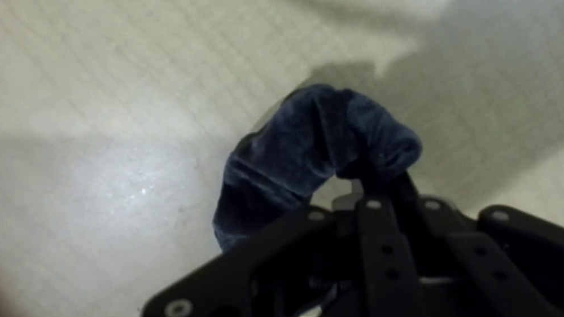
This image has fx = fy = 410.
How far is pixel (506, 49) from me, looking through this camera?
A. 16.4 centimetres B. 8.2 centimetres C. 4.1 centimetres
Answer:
A
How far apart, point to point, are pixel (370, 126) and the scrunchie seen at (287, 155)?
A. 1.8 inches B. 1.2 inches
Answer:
B
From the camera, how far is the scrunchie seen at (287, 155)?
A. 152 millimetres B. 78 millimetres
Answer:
A
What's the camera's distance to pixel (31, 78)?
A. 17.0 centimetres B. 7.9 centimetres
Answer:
A
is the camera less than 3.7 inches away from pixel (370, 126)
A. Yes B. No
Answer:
B
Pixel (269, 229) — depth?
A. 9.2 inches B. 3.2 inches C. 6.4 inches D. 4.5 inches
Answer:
D
